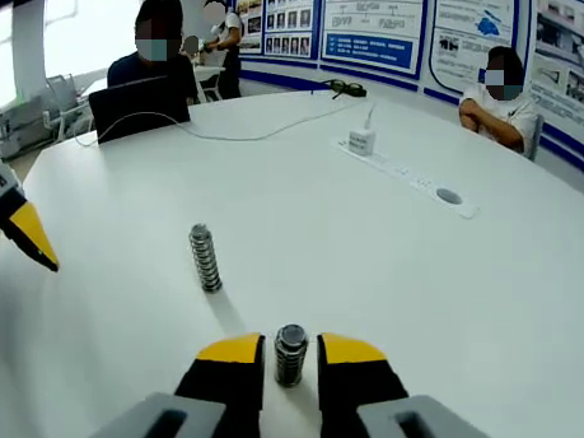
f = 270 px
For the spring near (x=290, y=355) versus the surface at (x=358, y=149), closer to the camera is the spring near (x=290, y=355).
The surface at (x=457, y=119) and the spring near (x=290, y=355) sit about 216.6 cm from each other.
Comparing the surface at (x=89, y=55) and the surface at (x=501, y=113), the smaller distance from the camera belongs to the surface at (x=501, y=113).
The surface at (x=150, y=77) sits 81.0 cm from the camera.
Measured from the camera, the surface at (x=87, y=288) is 17.8 cm away.
